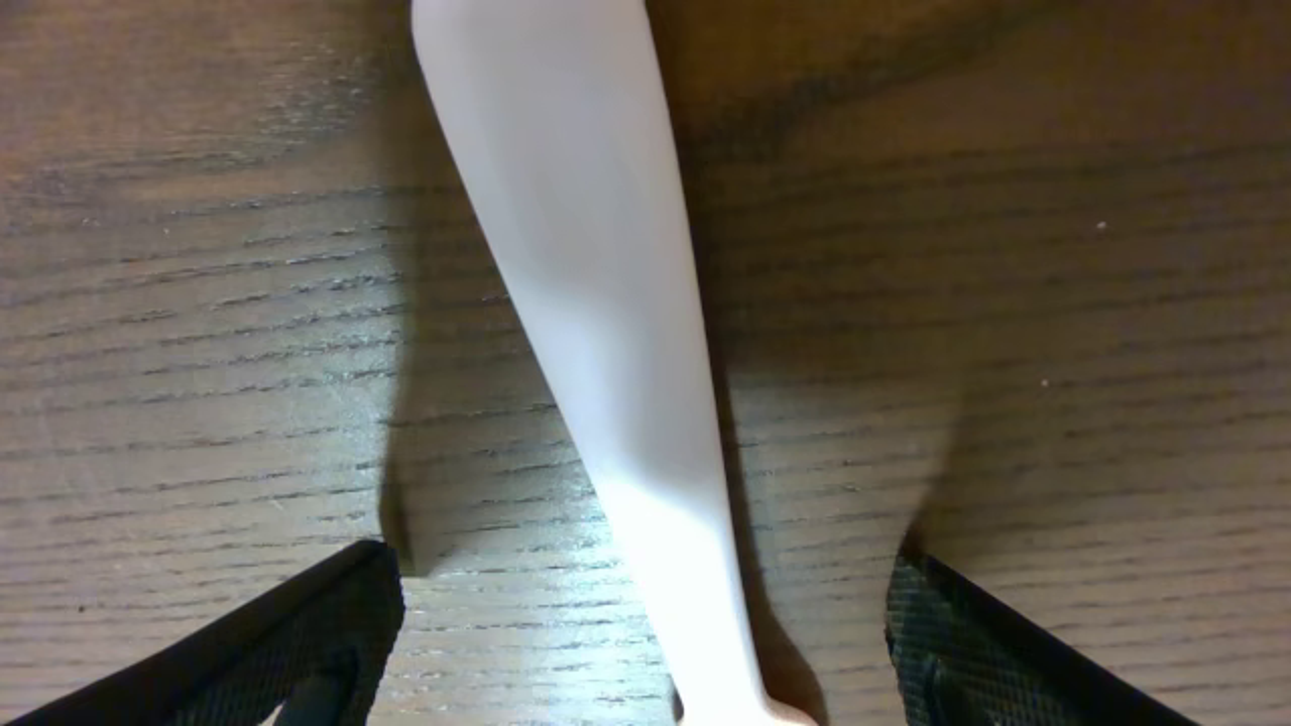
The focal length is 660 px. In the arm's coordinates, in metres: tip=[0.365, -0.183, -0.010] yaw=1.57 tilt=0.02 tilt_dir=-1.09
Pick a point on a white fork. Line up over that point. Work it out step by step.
White fork: pixel (539, 67)
Spot straight below the gripper: (638, 600)
Offset right in the picture ~ -0.010 m
Offset up in the picture ~ 0.071 m
Picture right, in the arm's axes = (cos(yaw), sin(yaw)) = (cos(1.57), sin(1.57)) = (0.001, 1.000)
Picture up, in the arm's axes = (-sin(yaw), cos(yaw)) = (-1.000, 0.001)
Move = offset right * picture right + offset up * picture up = -0.010 * (0.001, 1.000) + 0.071 * (-1.000, 0.001) = (-0.071, -0.010) m
Target = tip + move = (0.365, -0.183) + (-0.071, -0.010) = (0.294, -0.193) m
Distance to move = sqrt((-0.071)**2 + (-0.010)**2) = 0.072 m
Already lined up (within 0.02 m)? 0.072 >= 0.02, so no
